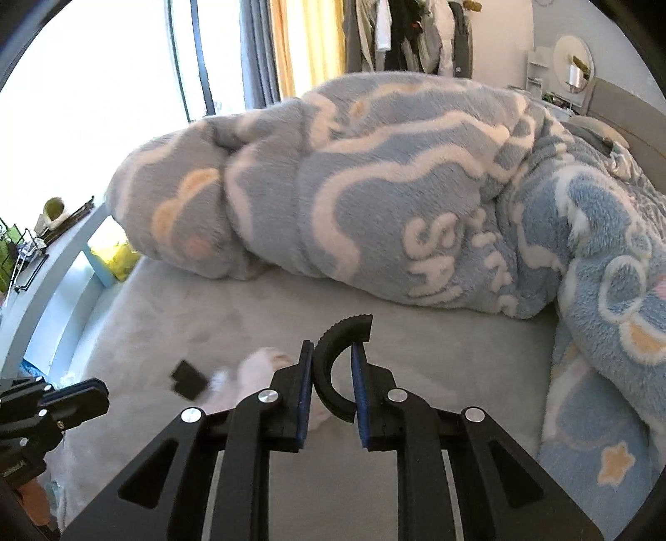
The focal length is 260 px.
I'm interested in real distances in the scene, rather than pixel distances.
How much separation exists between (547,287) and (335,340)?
0.671ft

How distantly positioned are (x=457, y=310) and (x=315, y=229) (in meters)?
0.148

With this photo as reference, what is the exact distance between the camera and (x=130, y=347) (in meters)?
0.185

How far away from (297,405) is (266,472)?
0.026m

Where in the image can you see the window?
[104,71]

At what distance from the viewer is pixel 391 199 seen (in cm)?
17.5

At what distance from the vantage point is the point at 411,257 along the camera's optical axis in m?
0.183

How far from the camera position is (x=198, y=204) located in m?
0.187

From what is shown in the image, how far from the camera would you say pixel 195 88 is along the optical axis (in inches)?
57.29

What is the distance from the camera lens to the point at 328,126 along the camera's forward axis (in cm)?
20.1

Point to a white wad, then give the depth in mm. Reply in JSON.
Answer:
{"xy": [254, 375], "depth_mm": 137}

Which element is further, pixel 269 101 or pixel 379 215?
pixel 269 101

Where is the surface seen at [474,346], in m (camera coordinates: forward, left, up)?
(0.191, -0.122, -0.057)

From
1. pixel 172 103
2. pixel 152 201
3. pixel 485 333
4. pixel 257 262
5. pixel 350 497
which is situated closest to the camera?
pixel 350 497

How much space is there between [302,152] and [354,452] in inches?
9.31

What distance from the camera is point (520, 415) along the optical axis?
139 millimetres

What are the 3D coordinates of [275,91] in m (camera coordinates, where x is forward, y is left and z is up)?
(1.346, 0.382, 1.272)

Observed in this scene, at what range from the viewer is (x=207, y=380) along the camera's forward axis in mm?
171

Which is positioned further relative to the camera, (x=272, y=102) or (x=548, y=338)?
(x=272, y=102)
